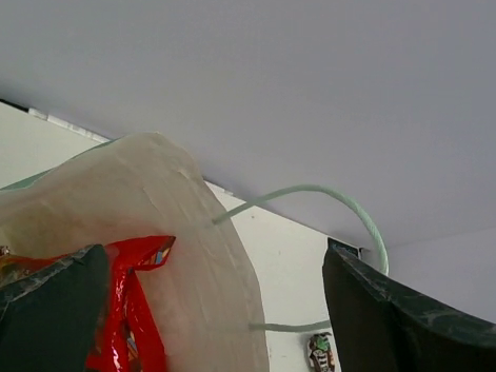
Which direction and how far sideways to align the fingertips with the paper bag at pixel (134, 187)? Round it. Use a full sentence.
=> Compared with the fingertips, the paper bag at pixel (134, 187) sits off to the side by 6 centimetres left.
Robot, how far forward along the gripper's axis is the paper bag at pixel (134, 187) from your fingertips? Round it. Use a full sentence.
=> The gripper's remaining advance to be level with the paper bag at pixel (134, 187) is 10 centimetres.
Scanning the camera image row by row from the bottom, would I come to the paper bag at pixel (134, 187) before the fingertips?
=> No.
